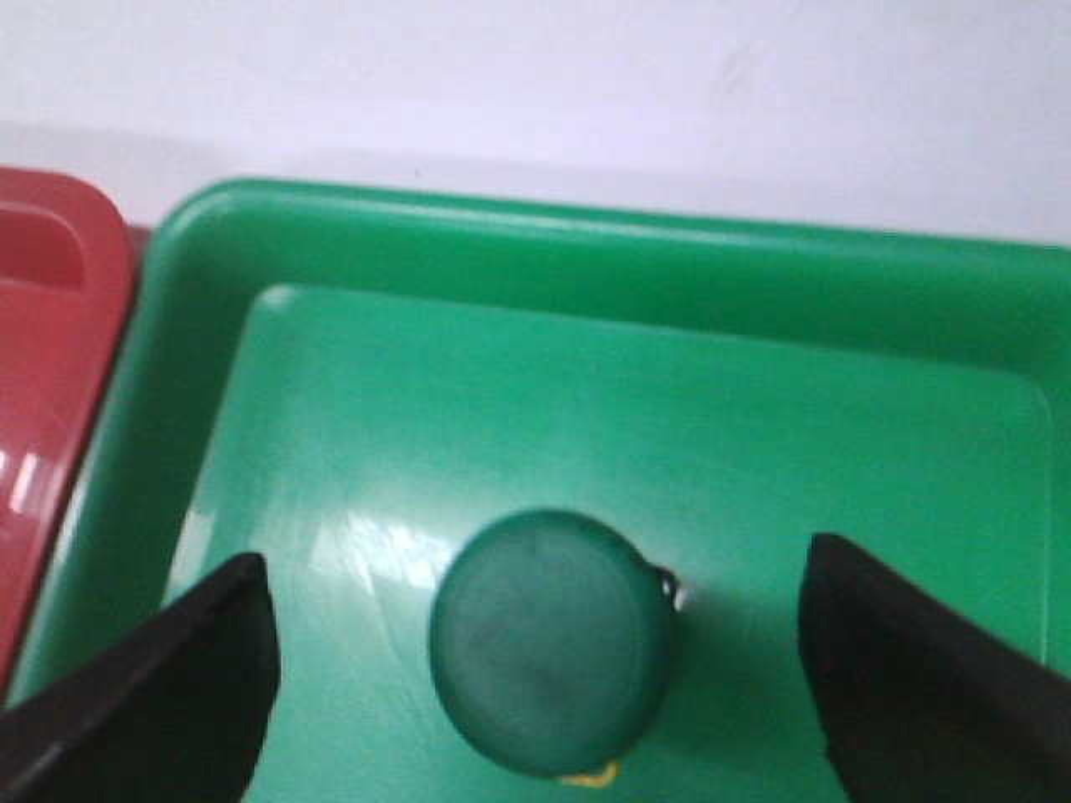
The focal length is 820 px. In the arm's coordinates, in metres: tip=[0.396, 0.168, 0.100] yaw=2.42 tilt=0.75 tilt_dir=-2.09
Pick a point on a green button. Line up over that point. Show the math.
Green button: at (553, 618)
Going straight down, the gripper lands at: (566, 617)
Error right in the image ~ -0.002 m
Error up in the image ~ -0.001 m
Image right, in the arm's axes = (cos(yaw), sin(yaw)) = (cos(2.42), sin(2.42)) = (-0.751, 0.661)
Image up, in the arm's axes = (-sin(yaw), cos(yaw)) = (-0.661, -0.751)
Move = error right * image right + error up * image up = -0.002 * (-0.751, 0.661) + (-0.001) * (-0.661, -0.751) = (0.002, -0.001) m
Goal = tip + move = (0.396, 0.168) + (0.002, -0.001) = (0.398, 0.167) m
Distance to move = sqrt(0.002**2 + (-0.001)**2) = 0.002 m
Lined up before moving (within 0.02 m)? 0.002 < 0.02, so yes
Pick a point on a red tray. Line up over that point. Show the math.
Red tray: at (64, 241)
Going straight down, the gripper lands at: (566, 617)
Error right in the image ~ -0.147 m
Error up in the image ~ 0.111 m
Image right, in the arm's axes = (cos(yaw), sin(yaw)) = (cos(2.42), sin(2.42)) = (-0.751, 0.661)
Image up, in the arm's axes = (-sin(yaw), cos(yaw)) = (-0.661, -0.751)
Move = error right * image right + error up * image up = -0.147 * (-0.751, 0.661) + 0.111 * (-0.661, -0.751) = (0.037, -0.181) m
Goal = tip + move = (0.396, 0.168) + (0.037, -0.181) = (0.433, -0.013) m
Distance to move = sqrt(0.037**2 + (-0.181)**2) = 0.185 m
Lined up before moving (within 0.02 m)? 0.185 >= 0.02, so no
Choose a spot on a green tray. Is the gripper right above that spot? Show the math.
Green tray: at (727, 392)
Going straight down, the gripper lands at: (566, 617)
Error right in the image ~ 0.032 m
Error up in the image ~ 0.062 m
Image right, in the arm's axes = (cos(yaw), sin(yaw)) = (cos(2.42), sin(2.42)) = (-0.751, 0.661)
Image up, in the arm's axes = (-sin(yaw), cos(yaw)) = (-0.661, -0.751)
Move = error right * image right + error up * image up = 0.032 * (-0.751, 0.661) + 0.062 * (-0.661, -0.751) = (-0.065, -0.025) m
Goal = tip + move = (0.396, 0.168) + (-0.065, -0.025) = (0.331, 0.143) m
Distance to move = sqrt((-0.065)**2 + (-0.025)**2) = 0.070 m
Lined up (within 0.02 m)? 0.070 >= 0.02, so no
